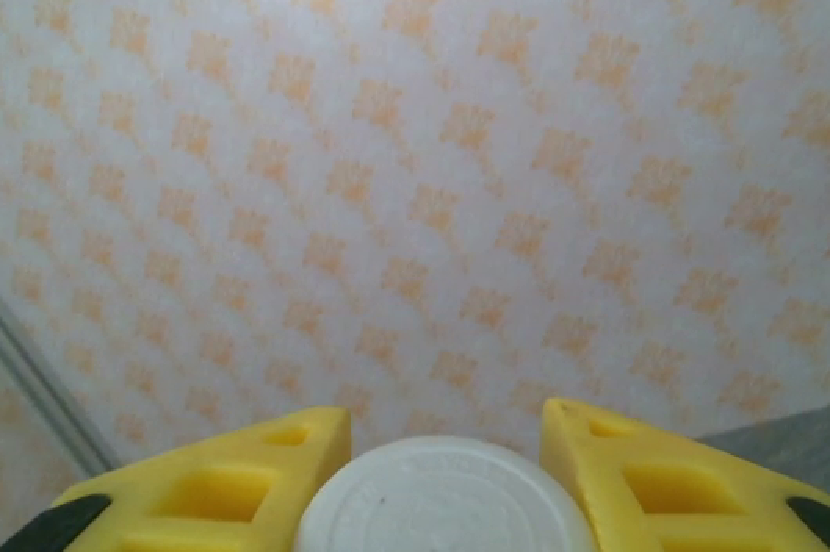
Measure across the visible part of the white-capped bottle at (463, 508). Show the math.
Actual size ~ 2.9 cm
Endpoints: (307, 508), (577, 508)
Apparent size = 577 - 307 = 270 px
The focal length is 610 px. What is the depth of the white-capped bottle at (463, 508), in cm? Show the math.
Distance from the camera = focal length * actual size / apparent size = 610 * 2.9 / 270 = 6.6 cm
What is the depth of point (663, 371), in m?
0.638
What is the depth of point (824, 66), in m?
0.510
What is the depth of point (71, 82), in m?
0.687
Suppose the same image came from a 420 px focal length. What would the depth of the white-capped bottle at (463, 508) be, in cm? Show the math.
Distance from the camera = focal length * actual size / apparent size = 420 * 2.9 / 270 = 4.5 cm
